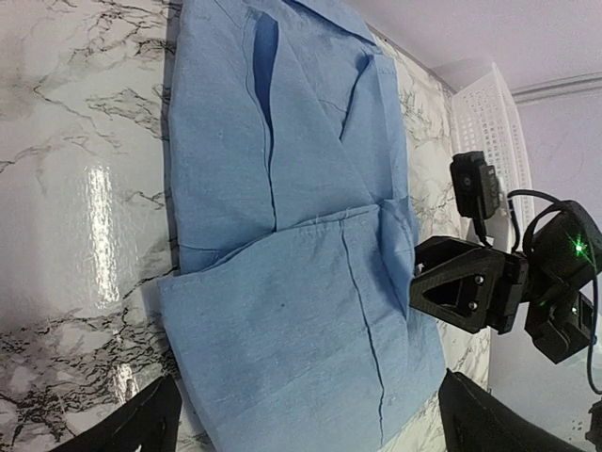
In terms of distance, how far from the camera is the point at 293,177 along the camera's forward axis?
0.694ft

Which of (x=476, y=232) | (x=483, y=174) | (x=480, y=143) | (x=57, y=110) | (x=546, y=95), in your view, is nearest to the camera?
(x=57, y=110)

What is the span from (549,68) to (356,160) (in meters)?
0.539

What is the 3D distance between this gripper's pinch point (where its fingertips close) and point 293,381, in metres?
0.095

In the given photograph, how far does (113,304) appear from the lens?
14.0 centimetres

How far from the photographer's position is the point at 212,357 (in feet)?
0.501

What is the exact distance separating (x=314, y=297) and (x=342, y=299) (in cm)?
2.6

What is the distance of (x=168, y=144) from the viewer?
167mm

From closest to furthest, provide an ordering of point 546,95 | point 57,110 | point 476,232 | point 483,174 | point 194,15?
1. point 57,110
2. point 194,15
3. point 483,174
4. point 476,232
5. point 546,95

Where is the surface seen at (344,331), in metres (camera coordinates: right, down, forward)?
(0.026, 0.069, 0.213)

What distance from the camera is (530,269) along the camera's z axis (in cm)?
25.3

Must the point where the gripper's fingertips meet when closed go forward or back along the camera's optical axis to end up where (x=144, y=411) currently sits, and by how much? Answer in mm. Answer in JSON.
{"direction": "back", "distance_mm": 22}

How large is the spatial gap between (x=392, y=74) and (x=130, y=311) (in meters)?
0.349

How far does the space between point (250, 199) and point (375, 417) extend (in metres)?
0.200

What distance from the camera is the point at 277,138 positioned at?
20.3cm

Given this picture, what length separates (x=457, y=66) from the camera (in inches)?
18.56

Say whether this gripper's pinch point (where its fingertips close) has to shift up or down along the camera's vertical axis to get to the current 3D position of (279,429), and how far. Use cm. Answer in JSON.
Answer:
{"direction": "down", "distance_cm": 6.9}

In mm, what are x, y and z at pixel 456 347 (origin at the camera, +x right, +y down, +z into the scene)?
(245, 189, 457)

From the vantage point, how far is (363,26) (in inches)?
11.29

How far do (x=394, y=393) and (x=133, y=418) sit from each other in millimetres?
238

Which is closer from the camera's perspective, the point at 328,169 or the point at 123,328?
the point at 123,328

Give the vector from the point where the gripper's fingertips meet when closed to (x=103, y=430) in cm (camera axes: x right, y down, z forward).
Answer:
(-5.1, -0.4, -3.6)

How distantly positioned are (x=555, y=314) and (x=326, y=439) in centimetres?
24.6

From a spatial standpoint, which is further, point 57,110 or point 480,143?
point 480,143

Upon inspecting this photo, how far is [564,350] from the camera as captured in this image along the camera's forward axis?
231 millimetres

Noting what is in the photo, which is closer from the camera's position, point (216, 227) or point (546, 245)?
point (216, 227)

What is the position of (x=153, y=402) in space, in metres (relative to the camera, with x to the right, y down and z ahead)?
(-0.045, 0.050, 0.077)
